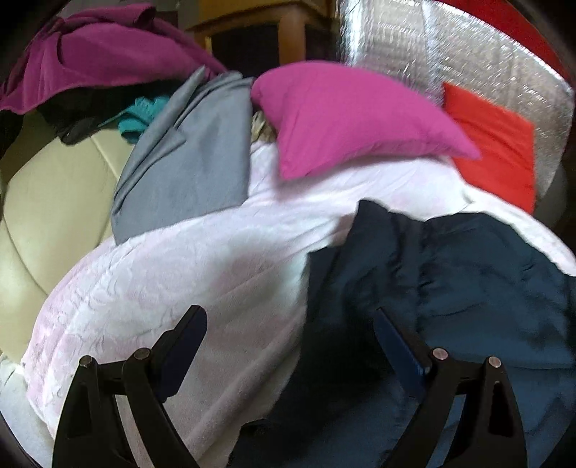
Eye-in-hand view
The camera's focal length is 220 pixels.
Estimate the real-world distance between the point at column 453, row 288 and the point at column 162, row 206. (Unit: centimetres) It comes to 39.8 cm.
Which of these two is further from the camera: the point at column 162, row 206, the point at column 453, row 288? That would be the point at column 162, row 206.
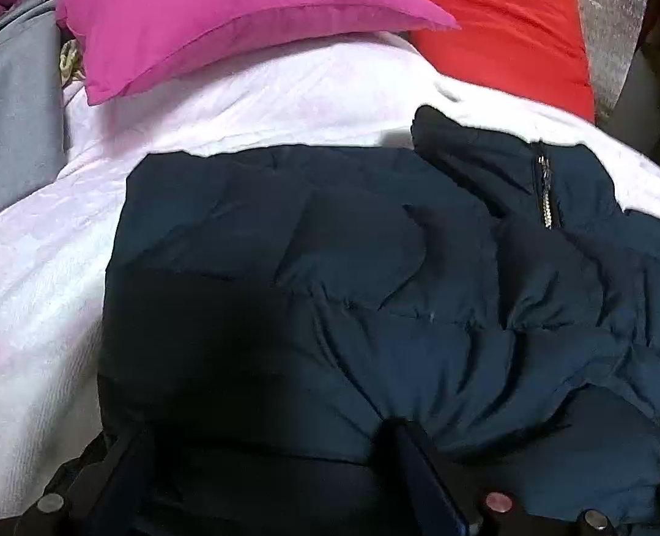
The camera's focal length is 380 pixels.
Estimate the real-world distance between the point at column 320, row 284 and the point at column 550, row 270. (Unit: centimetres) It comes to 11.4 cm.
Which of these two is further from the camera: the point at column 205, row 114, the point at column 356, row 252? That would be the point at column 205, row 114.
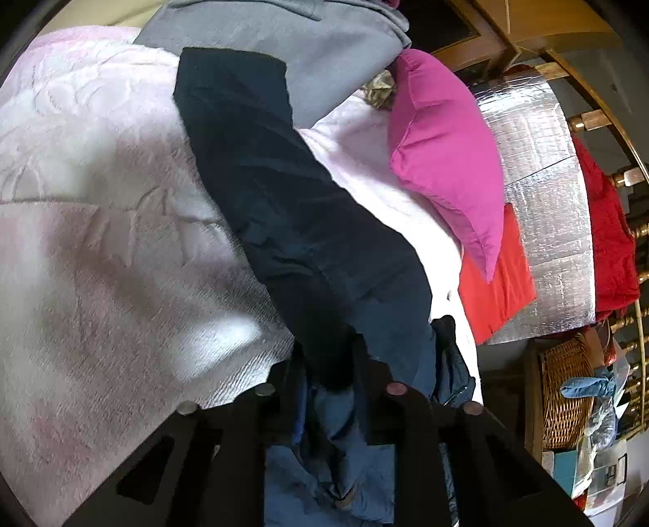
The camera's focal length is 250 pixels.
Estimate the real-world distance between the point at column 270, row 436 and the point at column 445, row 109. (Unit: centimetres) It comes to 35.9 cm.
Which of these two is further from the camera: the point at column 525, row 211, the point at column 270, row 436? That would be the point at column 525, row 211.
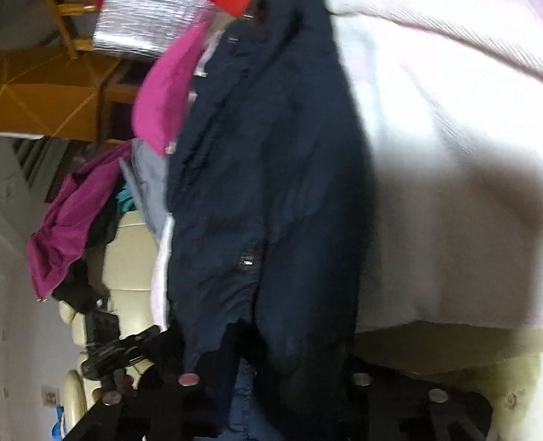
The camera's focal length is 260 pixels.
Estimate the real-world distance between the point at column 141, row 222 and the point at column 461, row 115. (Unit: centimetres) It comes to 100.0 cm.
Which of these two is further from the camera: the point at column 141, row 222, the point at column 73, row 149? That would be the point at column 73, row 149.
